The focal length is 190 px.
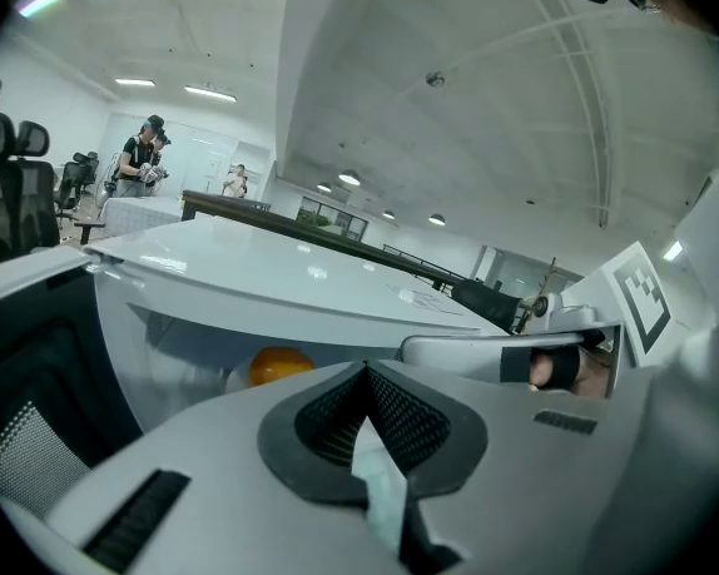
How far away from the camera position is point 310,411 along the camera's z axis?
69mm

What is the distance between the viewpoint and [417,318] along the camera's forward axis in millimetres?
162

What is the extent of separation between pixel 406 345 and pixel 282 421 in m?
0.088

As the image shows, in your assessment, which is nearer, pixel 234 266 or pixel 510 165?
pixel 234 266

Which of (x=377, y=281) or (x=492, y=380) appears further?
(x=377, y=281)

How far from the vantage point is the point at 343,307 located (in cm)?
12.9

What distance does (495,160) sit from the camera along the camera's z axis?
2461 mm

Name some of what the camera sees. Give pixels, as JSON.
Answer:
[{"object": "person", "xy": [143, 154]}]

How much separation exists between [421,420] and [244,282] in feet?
0.384

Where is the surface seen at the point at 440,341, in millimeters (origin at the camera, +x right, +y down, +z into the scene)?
(51, 35, 114)

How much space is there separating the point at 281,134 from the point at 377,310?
3.288m

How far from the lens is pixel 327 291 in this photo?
14.5 centimetres

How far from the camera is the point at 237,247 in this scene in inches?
6.50

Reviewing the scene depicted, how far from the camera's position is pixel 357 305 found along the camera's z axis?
0.468 feet

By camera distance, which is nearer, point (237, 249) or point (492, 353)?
point (492, 353)

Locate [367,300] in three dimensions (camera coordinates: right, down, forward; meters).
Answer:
(0.007, 0.011, 0.161)

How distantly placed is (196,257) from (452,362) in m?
0.184

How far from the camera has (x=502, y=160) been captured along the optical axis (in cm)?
237.9
